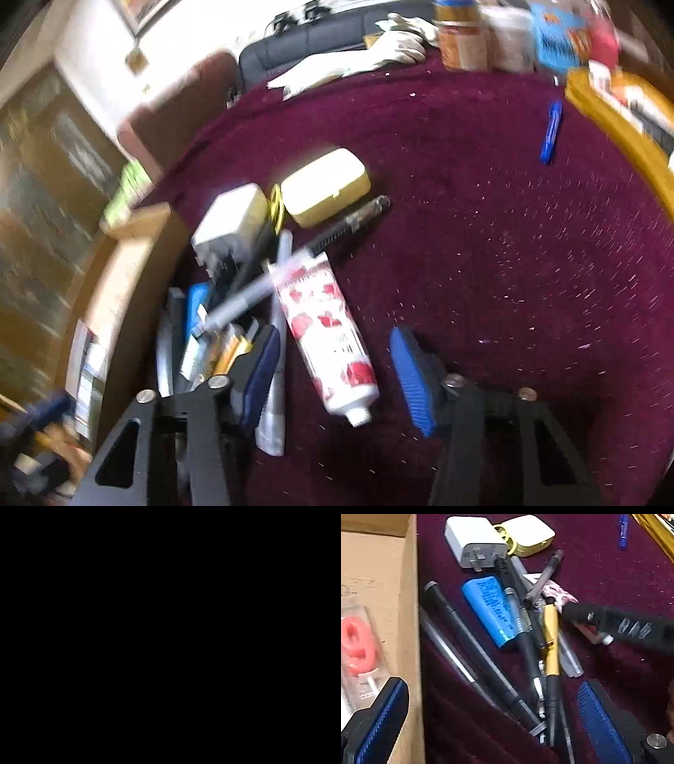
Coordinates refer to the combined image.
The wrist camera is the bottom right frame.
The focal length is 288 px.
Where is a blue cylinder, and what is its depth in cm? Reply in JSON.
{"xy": [493, 615], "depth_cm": 23.0}
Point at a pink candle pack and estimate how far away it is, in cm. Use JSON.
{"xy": [355, 643], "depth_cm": 17.3}
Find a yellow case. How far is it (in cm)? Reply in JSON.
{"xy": [527, 535], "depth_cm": 32.0}
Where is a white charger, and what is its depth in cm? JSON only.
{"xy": [474, 545], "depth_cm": 25.8}
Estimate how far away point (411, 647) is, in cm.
16.4
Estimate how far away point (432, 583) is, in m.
0.239
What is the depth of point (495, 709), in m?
0.186
